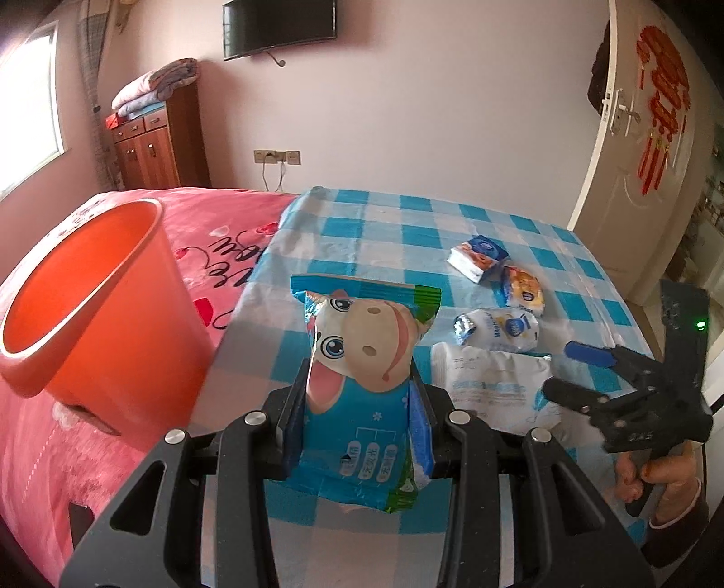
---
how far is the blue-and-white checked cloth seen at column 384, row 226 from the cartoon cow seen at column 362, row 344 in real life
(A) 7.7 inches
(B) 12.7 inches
B
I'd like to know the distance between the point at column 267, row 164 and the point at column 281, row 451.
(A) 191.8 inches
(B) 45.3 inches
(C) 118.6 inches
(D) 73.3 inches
D
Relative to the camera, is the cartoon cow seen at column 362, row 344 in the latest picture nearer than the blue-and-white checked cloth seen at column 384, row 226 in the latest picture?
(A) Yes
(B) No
A
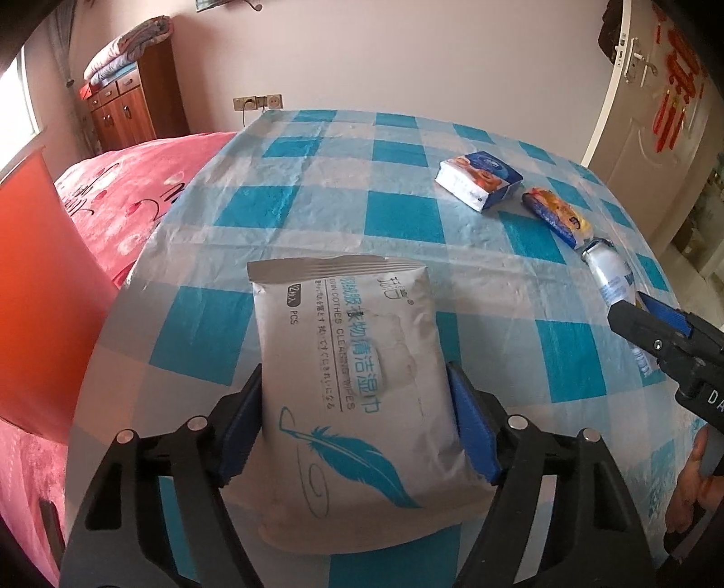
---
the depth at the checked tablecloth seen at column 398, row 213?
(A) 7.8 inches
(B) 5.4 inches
A
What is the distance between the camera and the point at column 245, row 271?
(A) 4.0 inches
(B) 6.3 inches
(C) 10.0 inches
B
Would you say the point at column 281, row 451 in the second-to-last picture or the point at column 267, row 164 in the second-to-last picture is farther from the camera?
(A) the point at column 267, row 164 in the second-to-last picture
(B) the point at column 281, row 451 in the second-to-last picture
A
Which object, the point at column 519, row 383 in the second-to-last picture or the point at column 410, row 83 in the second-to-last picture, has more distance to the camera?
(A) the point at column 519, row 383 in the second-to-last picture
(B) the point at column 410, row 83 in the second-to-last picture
B
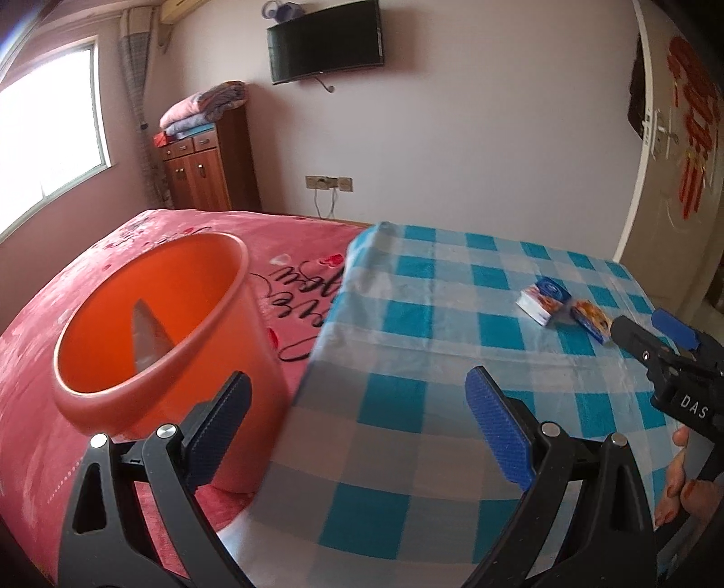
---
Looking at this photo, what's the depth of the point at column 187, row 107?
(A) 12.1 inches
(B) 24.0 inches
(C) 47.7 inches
C
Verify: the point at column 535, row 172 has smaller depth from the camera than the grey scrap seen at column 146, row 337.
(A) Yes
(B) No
B
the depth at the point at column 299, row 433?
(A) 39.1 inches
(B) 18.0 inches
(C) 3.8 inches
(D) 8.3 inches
D
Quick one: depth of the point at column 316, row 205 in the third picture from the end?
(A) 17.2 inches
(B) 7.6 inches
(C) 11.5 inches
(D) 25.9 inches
A
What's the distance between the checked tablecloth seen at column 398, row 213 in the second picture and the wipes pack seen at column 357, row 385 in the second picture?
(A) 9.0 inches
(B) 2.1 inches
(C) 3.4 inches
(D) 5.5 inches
D
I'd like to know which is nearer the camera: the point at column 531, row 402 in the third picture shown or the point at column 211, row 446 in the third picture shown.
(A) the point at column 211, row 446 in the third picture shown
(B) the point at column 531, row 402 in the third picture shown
A
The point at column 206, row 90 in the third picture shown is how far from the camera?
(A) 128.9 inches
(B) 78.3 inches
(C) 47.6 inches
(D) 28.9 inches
C
